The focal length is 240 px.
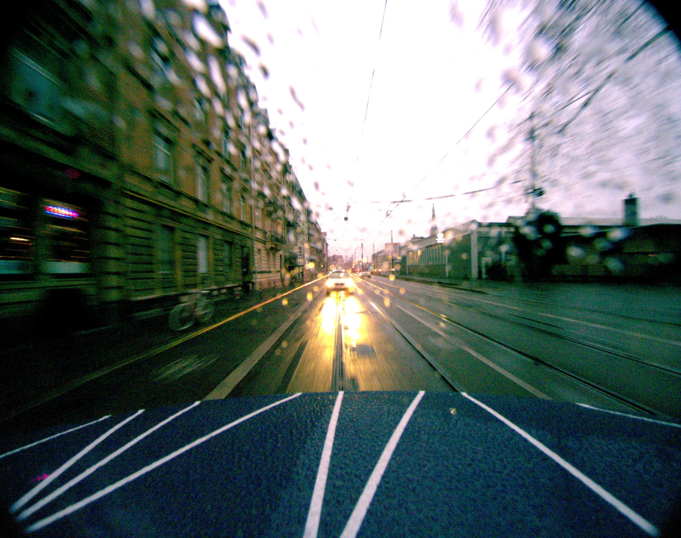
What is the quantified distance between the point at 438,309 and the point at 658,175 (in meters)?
7.54

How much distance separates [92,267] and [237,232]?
9080mm

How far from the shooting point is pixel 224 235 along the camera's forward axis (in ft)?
45.9

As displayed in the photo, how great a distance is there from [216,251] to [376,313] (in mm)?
9633

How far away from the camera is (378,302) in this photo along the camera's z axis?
454 inches

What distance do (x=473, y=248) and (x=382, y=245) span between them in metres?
28.3

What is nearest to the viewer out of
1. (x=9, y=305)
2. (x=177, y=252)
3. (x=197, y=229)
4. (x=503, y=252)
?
(x=9, y=305)

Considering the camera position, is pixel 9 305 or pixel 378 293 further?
pixel 378 293

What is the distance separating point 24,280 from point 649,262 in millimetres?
26757

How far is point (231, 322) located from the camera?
331 inches

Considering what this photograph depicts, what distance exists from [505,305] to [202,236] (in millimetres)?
13940

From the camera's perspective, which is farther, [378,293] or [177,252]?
[378,293]

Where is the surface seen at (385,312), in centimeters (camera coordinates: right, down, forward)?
(162, 152, 885)

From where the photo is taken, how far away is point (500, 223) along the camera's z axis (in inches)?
943

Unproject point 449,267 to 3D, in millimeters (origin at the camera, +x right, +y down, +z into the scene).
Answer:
(13224, -574, 29422)

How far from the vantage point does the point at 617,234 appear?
16.1 metres

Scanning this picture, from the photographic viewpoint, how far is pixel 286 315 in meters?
9.35

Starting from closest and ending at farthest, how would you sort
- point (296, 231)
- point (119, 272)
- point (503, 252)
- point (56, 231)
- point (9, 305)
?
point (9, 305) < point (56, 231) < point (119, 272) < point (503, 252) < point (296, 231)

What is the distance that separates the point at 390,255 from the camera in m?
63.3

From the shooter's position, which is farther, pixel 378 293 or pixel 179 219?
pixel 378 293

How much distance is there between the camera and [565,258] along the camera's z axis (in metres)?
19.2

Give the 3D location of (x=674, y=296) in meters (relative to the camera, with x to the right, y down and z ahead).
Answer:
(13.16, 0.98, 9.45)

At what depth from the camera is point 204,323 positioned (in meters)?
7.71
